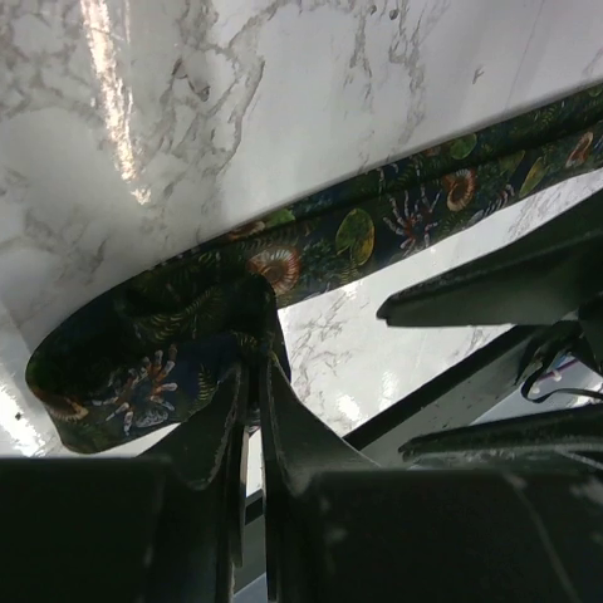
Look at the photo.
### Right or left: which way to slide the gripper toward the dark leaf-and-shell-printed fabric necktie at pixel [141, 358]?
Left.

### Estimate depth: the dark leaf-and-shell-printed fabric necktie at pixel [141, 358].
Approximately 14.1 cm.

